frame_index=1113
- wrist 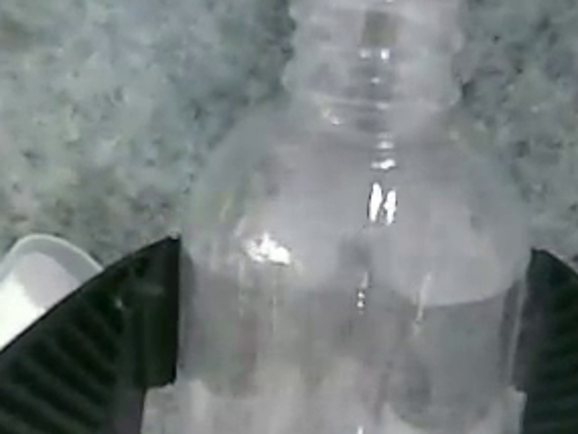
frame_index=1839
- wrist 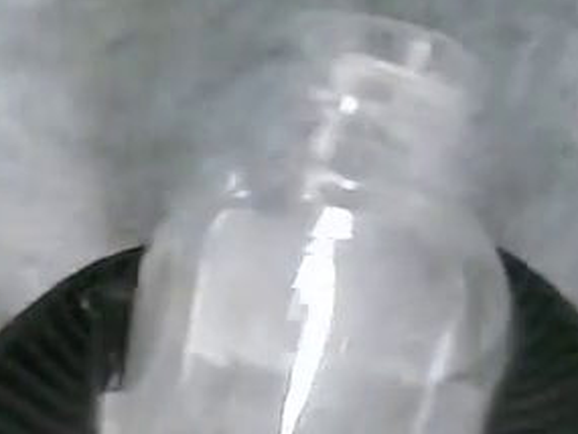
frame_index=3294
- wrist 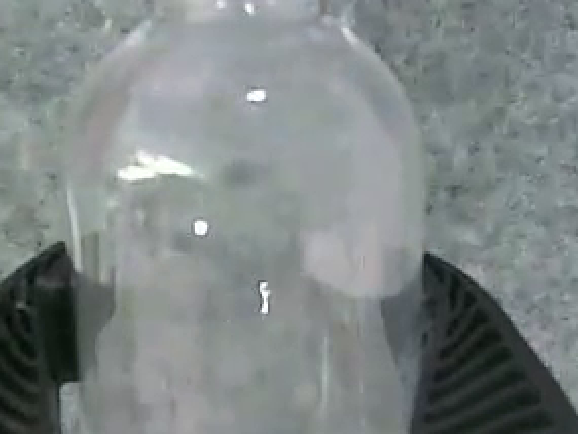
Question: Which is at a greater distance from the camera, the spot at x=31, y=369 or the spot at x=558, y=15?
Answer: The spot at x=558, y=15 is the more distant one.

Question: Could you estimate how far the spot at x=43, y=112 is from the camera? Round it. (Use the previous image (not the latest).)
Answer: I'd estimate 11cm.

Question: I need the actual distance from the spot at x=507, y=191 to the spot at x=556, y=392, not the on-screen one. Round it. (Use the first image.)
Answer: 3cm

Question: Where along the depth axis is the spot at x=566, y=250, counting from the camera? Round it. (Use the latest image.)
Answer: About 21cm.

